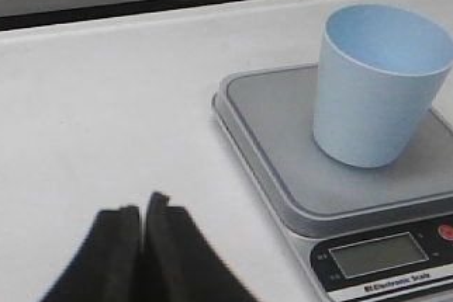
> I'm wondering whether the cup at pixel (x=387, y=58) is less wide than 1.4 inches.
No
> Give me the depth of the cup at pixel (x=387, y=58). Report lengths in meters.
Around 0.442 meters
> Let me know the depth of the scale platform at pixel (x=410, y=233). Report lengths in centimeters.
Around 41.5 centimeters
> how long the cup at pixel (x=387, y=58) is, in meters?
Around 0.101 meters
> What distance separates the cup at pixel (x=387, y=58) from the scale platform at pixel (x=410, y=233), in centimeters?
Around 11.0 centimeters
